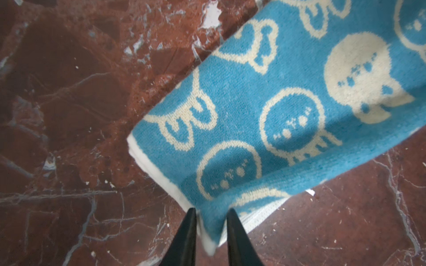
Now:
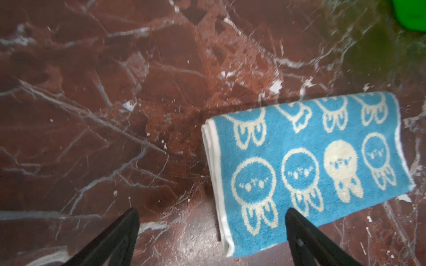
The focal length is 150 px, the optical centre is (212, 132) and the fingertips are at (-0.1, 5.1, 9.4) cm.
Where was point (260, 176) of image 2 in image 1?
[235, 164]
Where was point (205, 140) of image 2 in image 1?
[137, 164]
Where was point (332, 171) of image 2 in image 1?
[346, 95]
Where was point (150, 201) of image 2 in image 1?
[130, 245]
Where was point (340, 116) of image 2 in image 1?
out of view
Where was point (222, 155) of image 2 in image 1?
[165, 172]
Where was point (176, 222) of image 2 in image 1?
[166, 251]
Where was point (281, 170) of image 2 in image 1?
[261, 139]
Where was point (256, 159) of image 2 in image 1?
[218, 146]
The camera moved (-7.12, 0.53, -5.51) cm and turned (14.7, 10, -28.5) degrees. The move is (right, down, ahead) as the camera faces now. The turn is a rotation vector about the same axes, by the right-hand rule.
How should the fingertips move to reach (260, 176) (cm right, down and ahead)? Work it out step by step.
In image 1: (235, 164)
Lens distortion: small
With the camera's turn undone = (235, 164) rotated by (-14.7, -10, 28.5) degrees = (181, 207)
Shift in x = 181 − 260 = -79 px
Pixels from centre = 181 − 212 = -31 px
Depth = (focal length × move right − pixels from centre × move ahead) / shift = (150 × (-7.12) − (-31) × (-5.51)) / (-79) = (-1068 − 170.81) / (-79) = -1238.81 / (-79) = 15.7 cm
Right of the camera ≈ 5.1 cm
Down from the camera ≈ 4.4 cm
Offset = (right, down, depth) − fingertips = (5.1, 4.4, 15.7) − (-0.1, 5.1, 9.4) = (5.2, -0.7, 6.3) cm
Between the fingers? no
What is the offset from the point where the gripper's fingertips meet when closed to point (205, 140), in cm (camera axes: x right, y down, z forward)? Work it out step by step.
In image 1: (137, 164)
Lens distortion: small
With the camera's turn undone = (137, 164) rotated by (-14.7, -10, 28.5) degrees = (77, 156)
Shift in x = 77 − 205 = -128 px
Pixels from centre = 77 − 212 = -135 px
Depth = (focal length × move right − pixels from centre × move ahead) / shift = (150 × (-7.12) − (-135) × (-5.51)) / (-128) = (-1068 − 743.85) / (-128) = -1811.85 / (-128) = 14.2 cm
Right of the camera = (x − centre x) × depth / focal length = (205 − 212) × 14.2 / 150 = -0.7 cm
Down from the camera = (y − centre y) × depth / focal length = (140 − 132) × 14.2 / 150 = 0.8 cm
Offset = (right, down, depth) − fingertips = (-0.7, 0.8, 14.2) − (-0.1, 5.1, 9.4) = (-0.6, -4.3, 4.8) cm
Between the fingers? no
